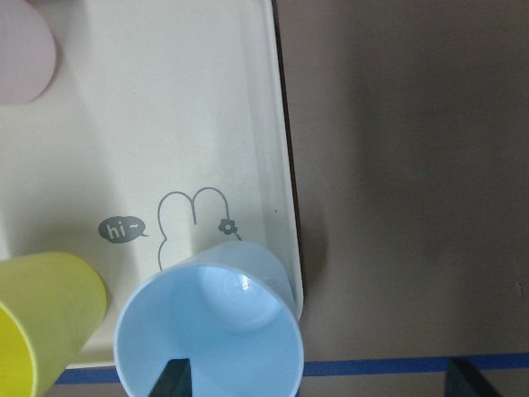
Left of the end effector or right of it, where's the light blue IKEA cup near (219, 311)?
left
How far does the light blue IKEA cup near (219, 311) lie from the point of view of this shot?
roughly 247 mm
